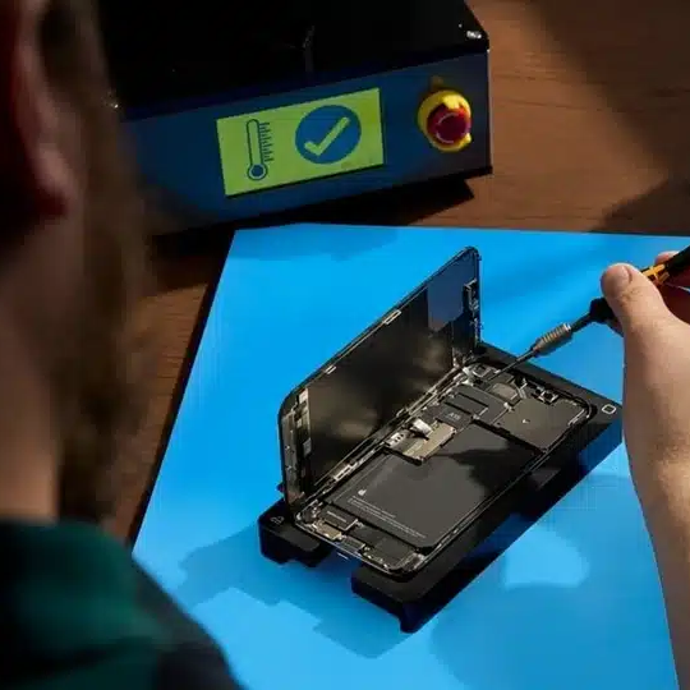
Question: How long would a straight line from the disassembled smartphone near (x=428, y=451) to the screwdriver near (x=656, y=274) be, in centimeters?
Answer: 12.7cm

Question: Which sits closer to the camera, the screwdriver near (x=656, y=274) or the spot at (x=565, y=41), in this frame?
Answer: the screwdriver near (x=656, y=274)

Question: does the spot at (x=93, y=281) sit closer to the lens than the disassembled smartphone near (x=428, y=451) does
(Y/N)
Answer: Y

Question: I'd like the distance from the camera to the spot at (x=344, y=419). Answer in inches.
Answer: 36.8in

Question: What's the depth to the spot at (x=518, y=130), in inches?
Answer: 45.8in

